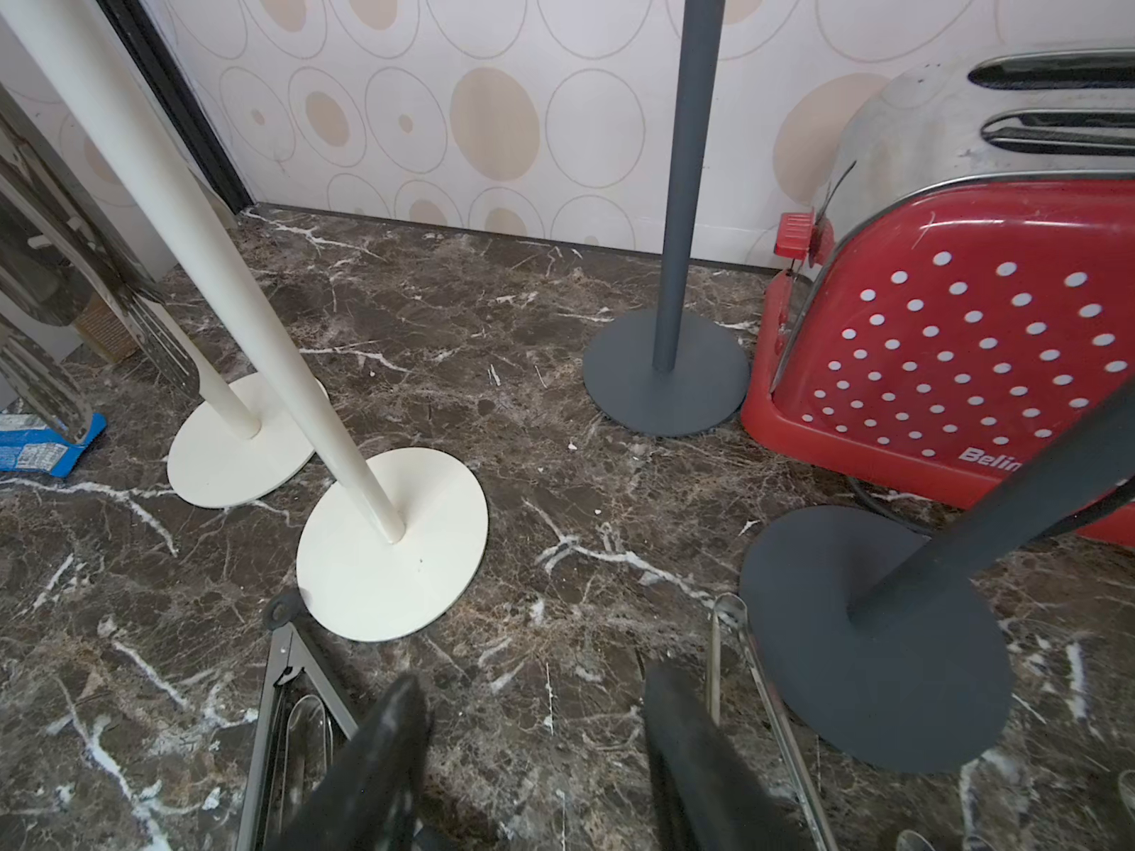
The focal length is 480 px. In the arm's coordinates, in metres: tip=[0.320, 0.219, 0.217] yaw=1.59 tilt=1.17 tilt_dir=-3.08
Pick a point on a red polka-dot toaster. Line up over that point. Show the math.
Red polka-dot toaster: at (1007, 249)
Spot straight below the gripper: (582, 793)
Error right in the image ≈ 0.201 m
Error up in the image ≈ 0.163 m
Image right, in the arm's axes = (cos(yaw), sin(yaw)) = (cos(1.59), sin(1.59)) = (-0.019, 1.000)
Image up, in the arm's axes = (-sin(yaw), cos(yaw)) = (-1.000, -0.019)
Move = error right * image right + error up * image up = 0.201 * (-0.019, 1.000) + 0.163 * (-1.000, -0.019) = (-0.167, 0.198) m
Goal = tip + move = (0.320, 0.219) + (-0.167, 0.198) = (0.153, 0.417) m
Length of the move = sqrt((-0.167)^2 + 0.198^2) = 0.259 m
Lined up to begin with (within 0.02 m)? 0.259 >= 0.02, so no
